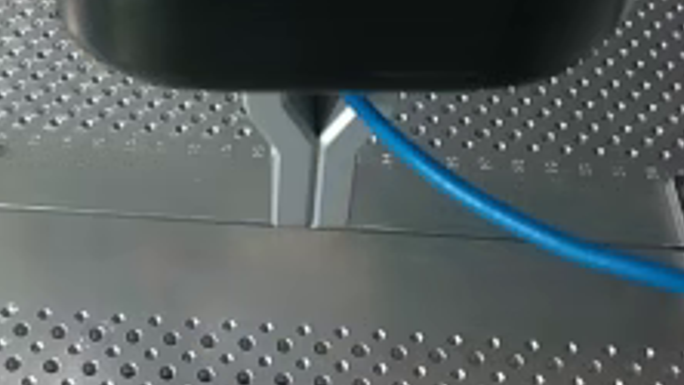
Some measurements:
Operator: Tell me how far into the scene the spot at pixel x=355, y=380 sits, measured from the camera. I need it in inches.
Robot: 19.2 inches
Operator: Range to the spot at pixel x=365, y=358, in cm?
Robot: 49.4 centimeters
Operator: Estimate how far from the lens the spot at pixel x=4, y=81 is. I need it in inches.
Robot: 23.4 inches
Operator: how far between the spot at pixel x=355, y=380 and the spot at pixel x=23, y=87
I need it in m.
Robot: 0.289 meters
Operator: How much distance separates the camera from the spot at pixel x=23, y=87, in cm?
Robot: 59.1 centimeters
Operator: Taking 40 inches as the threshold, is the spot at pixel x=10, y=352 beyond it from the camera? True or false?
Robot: False
